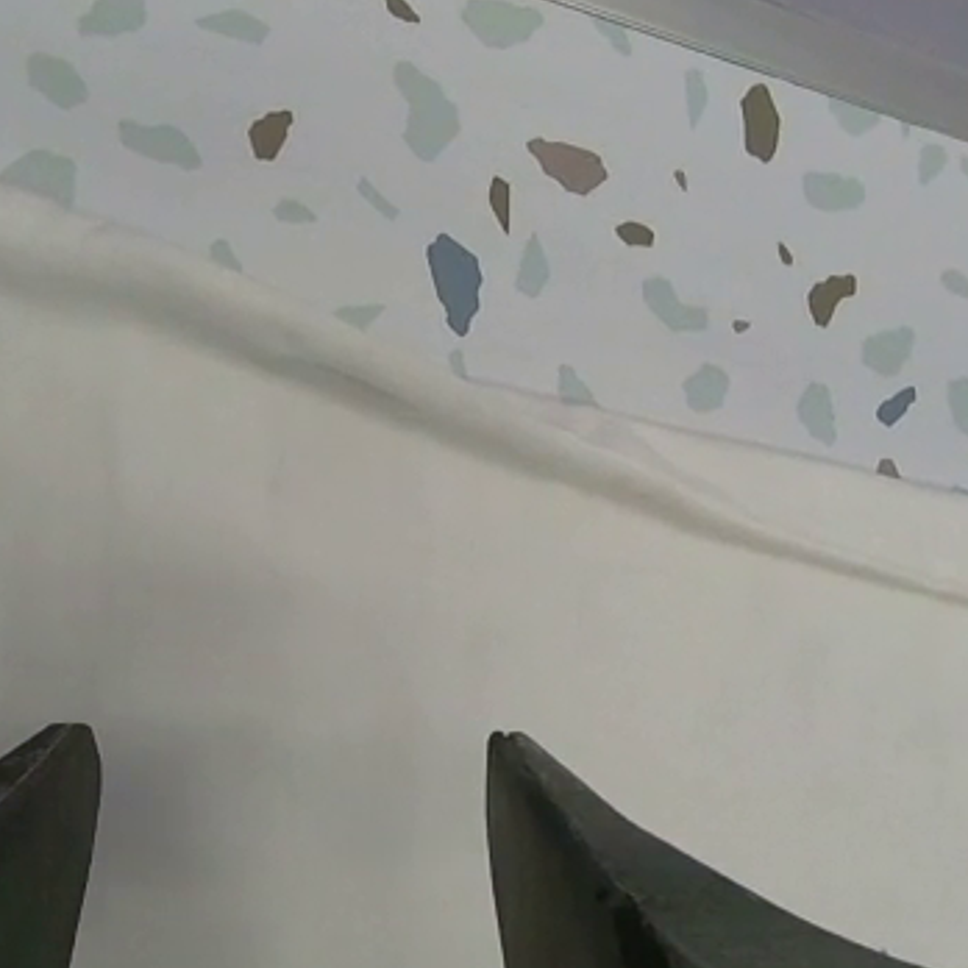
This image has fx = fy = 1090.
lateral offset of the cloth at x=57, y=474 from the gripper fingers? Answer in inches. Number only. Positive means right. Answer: -1.8
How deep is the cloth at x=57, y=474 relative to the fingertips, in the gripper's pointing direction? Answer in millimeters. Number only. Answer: 65
